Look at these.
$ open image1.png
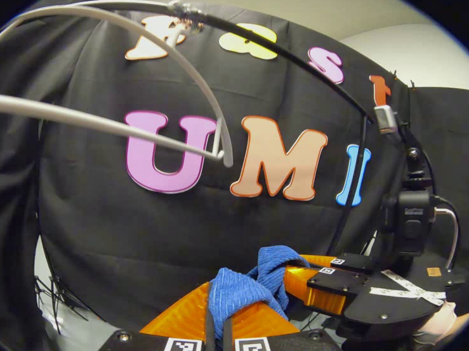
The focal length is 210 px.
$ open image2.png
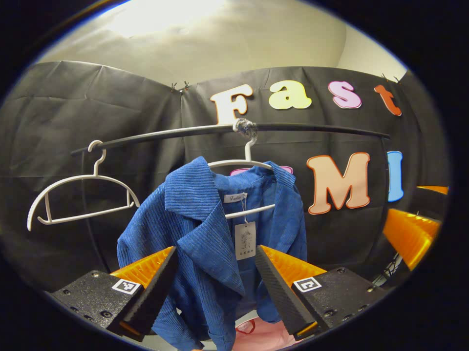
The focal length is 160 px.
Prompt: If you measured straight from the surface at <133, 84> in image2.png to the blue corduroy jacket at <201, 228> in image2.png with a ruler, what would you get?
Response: Approximately 102.0 cm

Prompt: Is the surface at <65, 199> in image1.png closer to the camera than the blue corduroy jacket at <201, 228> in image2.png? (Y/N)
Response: N

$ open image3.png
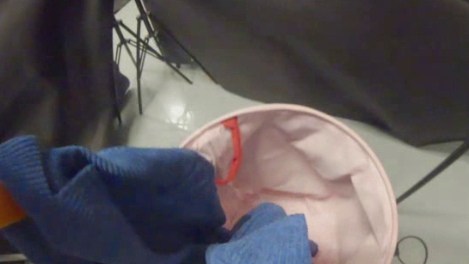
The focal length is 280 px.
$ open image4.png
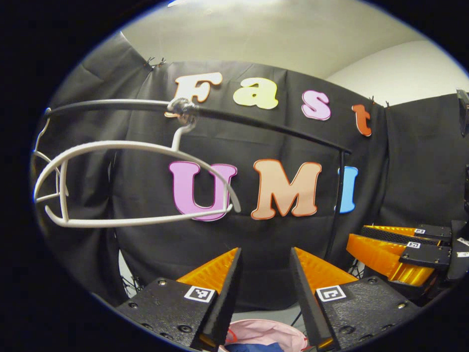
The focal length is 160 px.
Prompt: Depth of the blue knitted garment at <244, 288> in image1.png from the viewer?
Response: Approximately 10.9 cm

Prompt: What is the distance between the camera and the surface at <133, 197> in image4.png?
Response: Approximately 56.7 cm

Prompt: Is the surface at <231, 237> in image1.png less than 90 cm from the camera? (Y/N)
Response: Y

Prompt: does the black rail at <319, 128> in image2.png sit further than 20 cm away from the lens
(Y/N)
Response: Y

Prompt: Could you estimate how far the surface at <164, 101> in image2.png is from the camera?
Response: Approximately 90.4 cm

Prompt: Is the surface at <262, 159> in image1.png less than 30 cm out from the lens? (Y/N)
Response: N

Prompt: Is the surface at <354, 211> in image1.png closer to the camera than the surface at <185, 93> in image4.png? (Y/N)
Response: N

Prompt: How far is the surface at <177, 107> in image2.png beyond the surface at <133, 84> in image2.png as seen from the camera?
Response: Approximately 39.1 cm

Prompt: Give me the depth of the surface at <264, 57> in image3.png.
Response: Approximately 81.2 cm

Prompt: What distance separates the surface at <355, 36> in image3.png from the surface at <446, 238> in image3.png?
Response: Approximately 78.3 cm

